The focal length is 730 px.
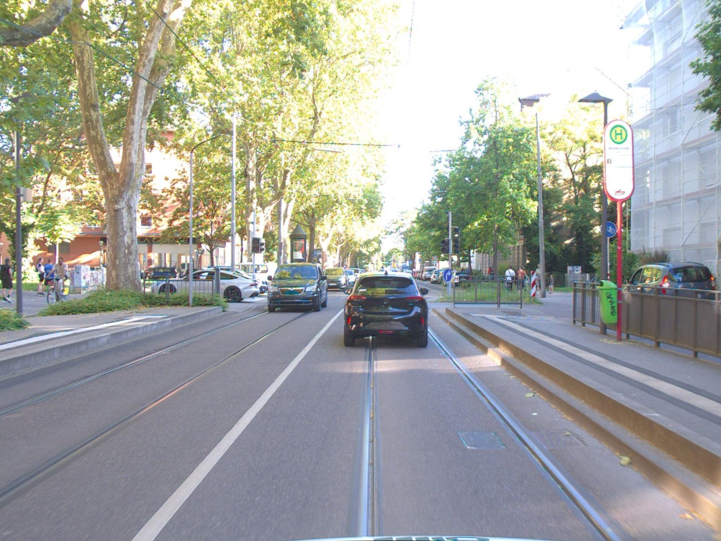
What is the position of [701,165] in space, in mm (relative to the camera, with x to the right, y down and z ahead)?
(13407, -3929, 28006)

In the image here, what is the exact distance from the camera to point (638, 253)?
34.8 m

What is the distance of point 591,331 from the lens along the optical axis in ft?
47.4

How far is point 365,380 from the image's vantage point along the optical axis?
33.4 ft

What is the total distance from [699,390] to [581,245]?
178ft

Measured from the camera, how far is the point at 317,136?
4955 cm

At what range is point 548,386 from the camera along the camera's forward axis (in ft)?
28.5

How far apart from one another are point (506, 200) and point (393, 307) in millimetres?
34702

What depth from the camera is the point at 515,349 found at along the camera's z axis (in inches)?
464

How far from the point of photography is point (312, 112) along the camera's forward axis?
52.5 meters

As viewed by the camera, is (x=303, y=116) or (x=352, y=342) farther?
(x=303, y=116)

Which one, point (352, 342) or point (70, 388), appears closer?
point (70, 388)

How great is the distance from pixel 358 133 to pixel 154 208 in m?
27.7

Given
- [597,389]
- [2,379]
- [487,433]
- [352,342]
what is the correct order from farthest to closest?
1. [352,342]
2. [2,379]
3. [597,389]
4. [487,433]

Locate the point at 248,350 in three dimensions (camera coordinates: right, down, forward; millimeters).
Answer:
(-2095, 1426, 13720)

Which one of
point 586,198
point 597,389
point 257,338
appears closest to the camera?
point 597,389

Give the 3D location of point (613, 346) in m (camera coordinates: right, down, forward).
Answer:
(4.05, 1.15, 11.46)

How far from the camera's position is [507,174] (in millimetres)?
48101

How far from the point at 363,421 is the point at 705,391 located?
3447 mm

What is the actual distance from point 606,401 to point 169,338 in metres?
11.1

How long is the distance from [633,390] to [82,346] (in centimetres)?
886

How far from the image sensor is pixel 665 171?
112ft

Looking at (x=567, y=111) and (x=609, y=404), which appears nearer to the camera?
(x=609, y=404)
